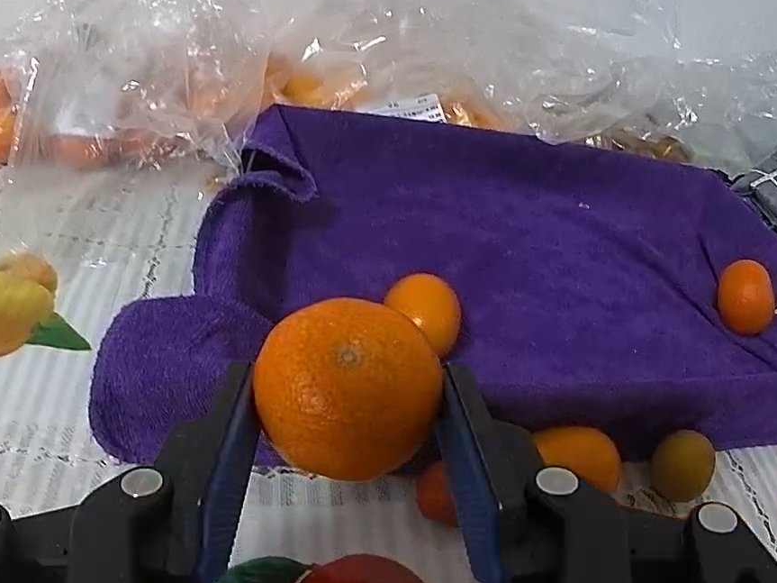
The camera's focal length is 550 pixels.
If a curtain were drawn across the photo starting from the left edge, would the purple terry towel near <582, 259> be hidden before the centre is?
no
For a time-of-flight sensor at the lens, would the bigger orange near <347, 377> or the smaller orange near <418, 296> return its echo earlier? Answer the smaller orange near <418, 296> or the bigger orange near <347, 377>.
the bigger orange
